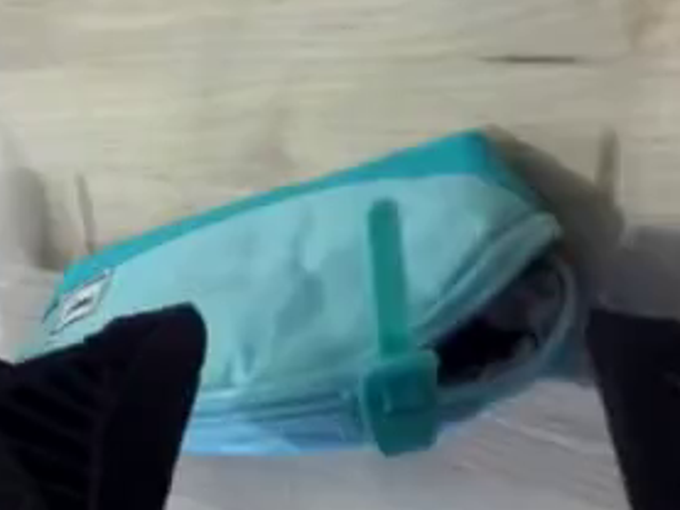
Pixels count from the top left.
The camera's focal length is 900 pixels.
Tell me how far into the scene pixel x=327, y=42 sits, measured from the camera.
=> It's 31 centimeters away.
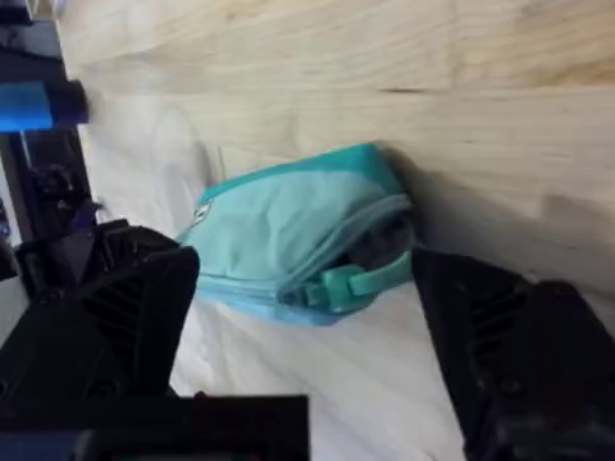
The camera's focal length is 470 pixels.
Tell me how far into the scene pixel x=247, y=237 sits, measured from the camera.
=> It's 25 centimeters away.
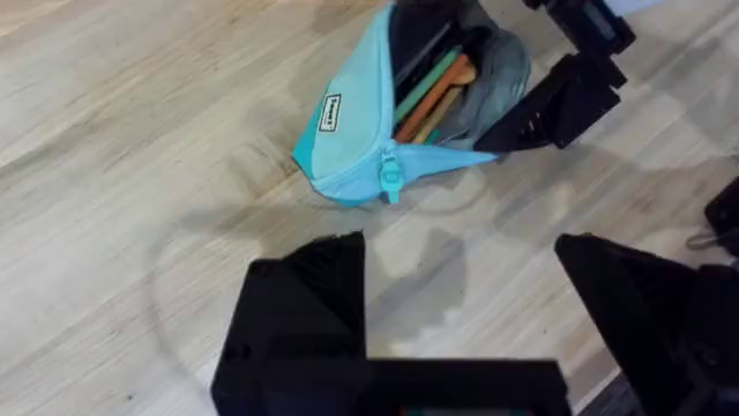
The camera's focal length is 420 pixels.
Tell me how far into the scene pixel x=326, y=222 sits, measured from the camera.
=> It's 39 centimeters away.
